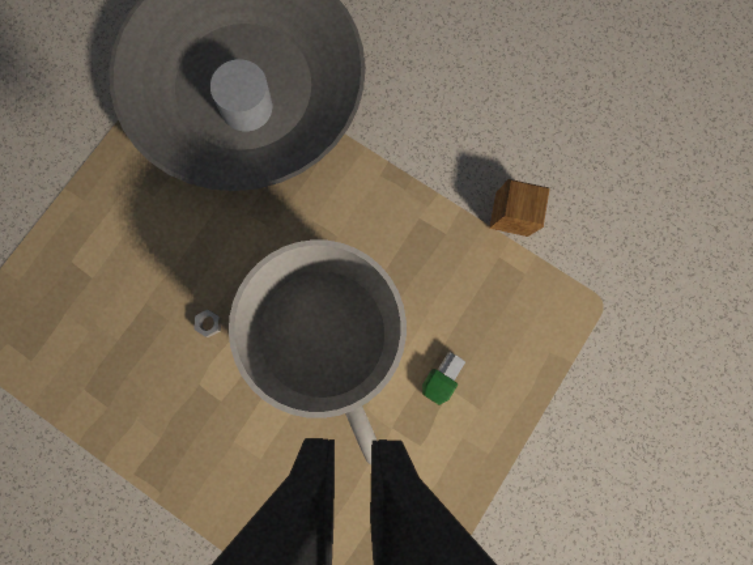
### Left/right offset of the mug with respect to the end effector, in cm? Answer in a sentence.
Taken left-right from the claw, the mug is located 2.0 cm to the left.

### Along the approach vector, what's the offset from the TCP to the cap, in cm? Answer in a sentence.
Ignoring sideways offset, the cap is ahead of the fingertips along the approach axis by 21.4 cm.

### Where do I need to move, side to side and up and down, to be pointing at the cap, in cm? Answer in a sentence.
Before approaching the cap, the arm must first move 7.3 cm to the left and 14.7 cm up.

